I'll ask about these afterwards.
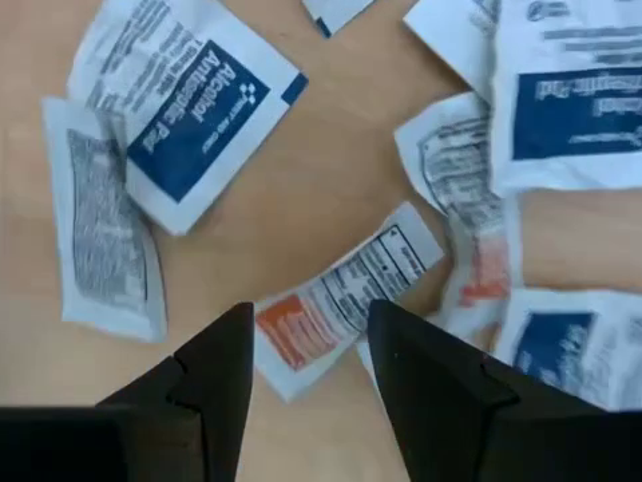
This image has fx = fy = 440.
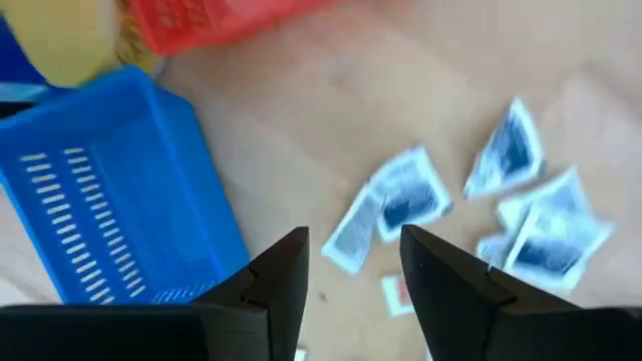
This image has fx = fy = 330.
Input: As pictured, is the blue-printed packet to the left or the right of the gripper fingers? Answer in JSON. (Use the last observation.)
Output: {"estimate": "right"}
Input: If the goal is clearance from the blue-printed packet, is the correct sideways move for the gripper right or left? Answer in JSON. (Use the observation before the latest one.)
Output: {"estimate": "right"}
